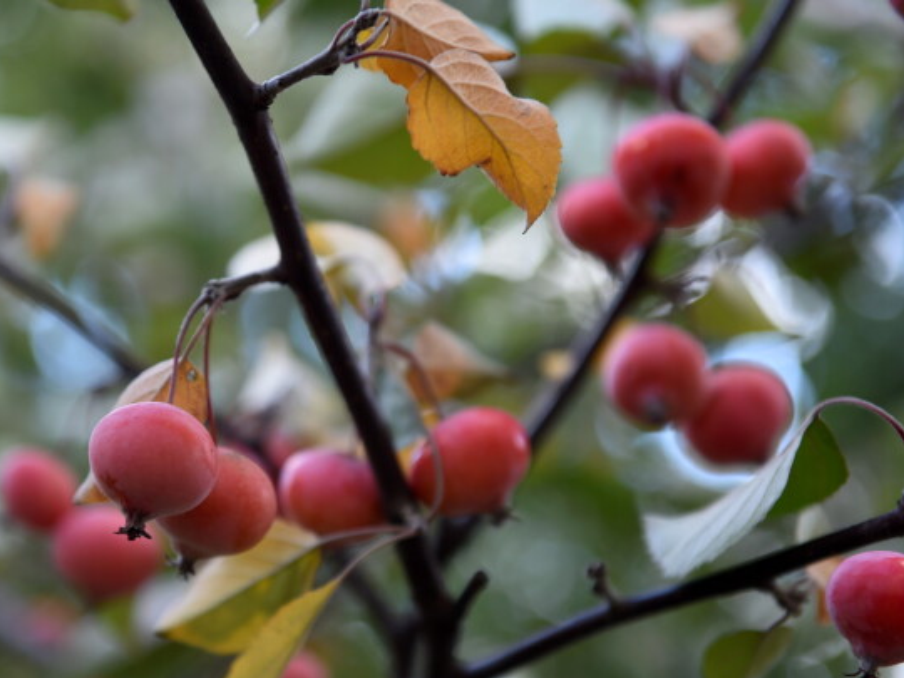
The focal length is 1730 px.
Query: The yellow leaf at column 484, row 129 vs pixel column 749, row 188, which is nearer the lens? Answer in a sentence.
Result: Between the yellow leaf at column 484, row 129 and pixel column 749, row 188, the one more in the foreground is the yellow leaf at column 484, row 129.
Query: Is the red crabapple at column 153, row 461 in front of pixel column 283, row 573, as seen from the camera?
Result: yes
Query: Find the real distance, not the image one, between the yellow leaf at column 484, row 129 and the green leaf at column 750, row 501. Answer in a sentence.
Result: The distance from the yellow leaf at column 484, row 129 to the green leaf at column 750, row 501 is 79 mm.
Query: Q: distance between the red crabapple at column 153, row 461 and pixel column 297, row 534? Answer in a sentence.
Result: distance from the red crabapple at column 153, row 461 to pixel column 297, row 534 is roughly 66 mm
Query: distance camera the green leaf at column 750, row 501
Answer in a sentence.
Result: Seen from the camera, the green leaf at column 750, row 501 lies at a depth of 299 mm.
